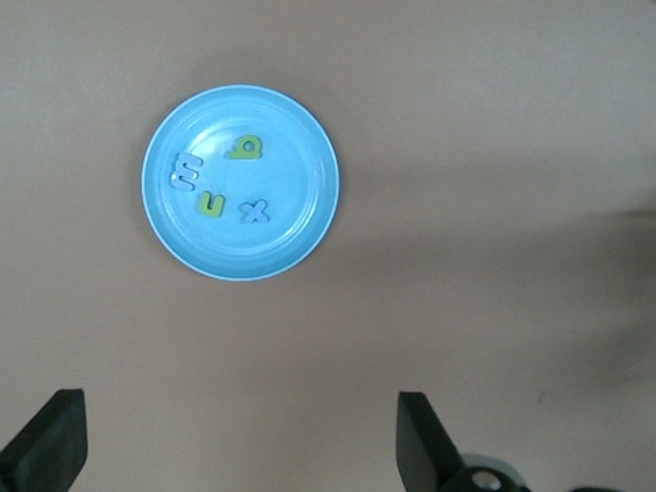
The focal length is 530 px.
Input: What's the distance from my viewpoint to the blue plate?
Output: Around 21.8 inches
Input: Looking at the picture, what's the actual width of the blue plate?
Output: Around 7.8 inches
